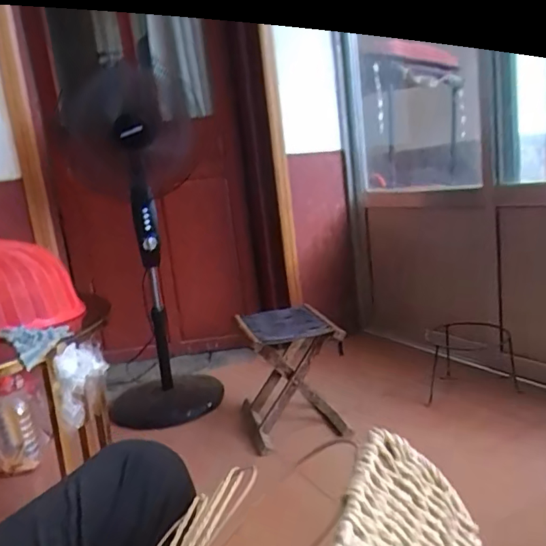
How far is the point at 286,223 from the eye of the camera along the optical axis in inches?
69.13

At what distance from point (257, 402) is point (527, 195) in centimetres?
98.4

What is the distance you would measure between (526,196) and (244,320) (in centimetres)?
88.8

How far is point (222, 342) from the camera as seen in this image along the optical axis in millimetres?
2066

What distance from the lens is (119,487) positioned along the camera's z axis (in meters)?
0.427

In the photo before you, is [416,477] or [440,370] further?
[440,370]

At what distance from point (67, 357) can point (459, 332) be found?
1.301m

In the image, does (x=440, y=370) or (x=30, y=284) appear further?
(x=440, y=370)

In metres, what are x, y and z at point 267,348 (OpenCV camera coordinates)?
(-0.016, 0.205, 1.369)

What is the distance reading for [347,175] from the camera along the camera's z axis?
1.739m

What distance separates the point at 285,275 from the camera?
187.4cm

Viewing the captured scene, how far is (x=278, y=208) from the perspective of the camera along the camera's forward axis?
175.4cm

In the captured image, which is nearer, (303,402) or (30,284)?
(30,284)

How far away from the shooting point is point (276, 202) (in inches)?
68.78

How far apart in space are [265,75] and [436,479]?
1418mm

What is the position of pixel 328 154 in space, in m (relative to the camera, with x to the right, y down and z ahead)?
(0.195, -0.415, 1.780)

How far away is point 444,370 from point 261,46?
44.92 inches

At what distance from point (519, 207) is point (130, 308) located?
4.735 ft

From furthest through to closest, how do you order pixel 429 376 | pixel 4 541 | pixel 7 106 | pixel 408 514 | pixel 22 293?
pixel 429 376 → pixel 7 106 → pixel 22 293 → pixel 4 541 → pixel 408 514

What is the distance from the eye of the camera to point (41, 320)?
1.038 m

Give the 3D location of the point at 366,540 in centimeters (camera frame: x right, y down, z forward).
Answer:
(4.4, 12.7, 24.1)

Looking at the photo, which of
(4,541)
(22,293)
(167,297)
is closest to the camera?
(4,541)

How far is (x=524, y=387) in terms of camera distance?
154.7 cm
